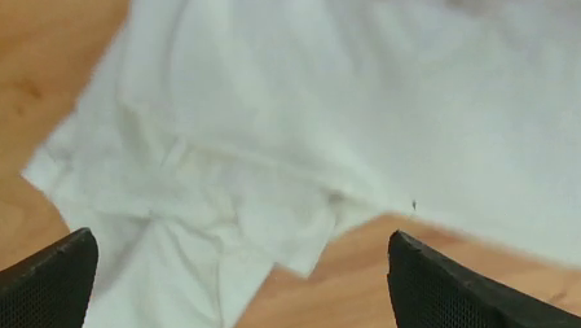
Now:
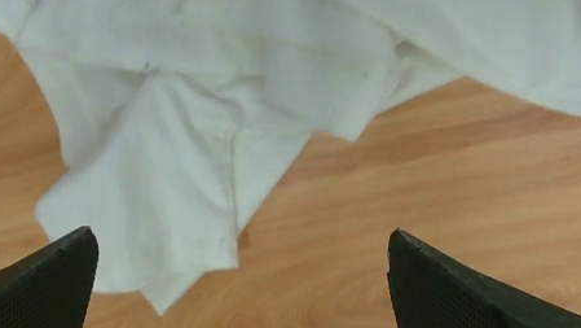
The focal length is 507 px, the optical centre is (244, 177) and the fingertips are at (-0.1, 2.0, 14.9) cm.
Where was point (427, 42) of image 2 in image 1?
[350, 189]
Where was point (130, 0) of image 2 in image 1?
[138, 167]
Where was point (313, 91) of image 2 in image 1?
[273, 228]
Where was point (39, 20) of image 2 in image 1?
[70, 180]
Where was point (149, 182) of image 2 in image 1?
[153, 299]
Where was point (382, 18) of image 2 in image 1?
[315, 180]
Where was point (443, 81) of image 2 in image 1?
[368, 217]
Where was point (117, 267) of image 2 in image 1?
out of view
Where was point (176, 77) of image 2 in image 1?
[172, 220]
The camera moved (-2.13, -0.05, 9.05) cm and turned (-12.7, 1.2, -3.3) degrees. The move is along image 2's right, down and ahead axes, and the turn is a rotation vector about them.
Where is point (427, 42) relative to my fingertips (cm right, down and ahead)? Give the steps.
In image 1: (350, 189)
Lens distortion: small
Corrected for the turn = (350, 189) rotated by (12.7, -1.2, 3.3) degrees = (343, 81)
Disparity in x = 343 - 427 = -84 px
Pixels from centre = 343 - 244 = 99 px
Depth = (focal length · move right - pixels from centre · move ahead) / disparity = (507 · (-2.13) - 99 · 9.05) / (-84) = (-1079.91 - 895.95) / (-84) = -1975.86 / (-84) = 23.5 cm
Right of the camera = (x - centre x) · depth / focal length = (427 - 244) · 23.5 / 507 = 8.5 cm
Down from the camera = (y - centre y) · depth / focal length = (42 - 177) · 23.5 / 507 = -6.3 cm
From the fingertips = (right, down, depth) - fingertips = (8.5, -6.3, 23.5) - (-0.1, 2.0, 14.9) = (8.6, -8.3, 8.6) cm
Would closing now pinch that exact spot? no
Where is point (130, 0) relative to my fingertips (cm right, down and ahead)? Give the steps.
In image 1: (138, 167)
Lens distortion: small
Corrected for the turn = (138, 167) rotated by (12.7, -1.2, 3.3) degrees = (127, 45)
Disparity in y = 45 - 0 = 45 px
Pixels from centre = 45 - 177 = -132 px
Depth = (focal length · move down - pixels from centre · move ahead) / disparity = (507 · (-0.05) - (-132) · 9.05) / 45 = (-25.35 - (-1194.6)) / 45 = 1169.25 / 45 = 26.0 cm
Right of the camera = (x - centre x) · depth / focal length = (130 - 244) · 26.0 / 507 = -5.8 cm
Down from the camera = (y - centre y) · depth / focal length = (0 - 177) · 26.0 / 507 = -9.1 cm
From the fingertips = (right, down, depth) - fingertips = (-5.8, -9.1, 26.0) - (-0.1, 2.0, 14.9) = (-5.7, -11.1, 11.1) cm
Would closing now pinch that exact spot? no
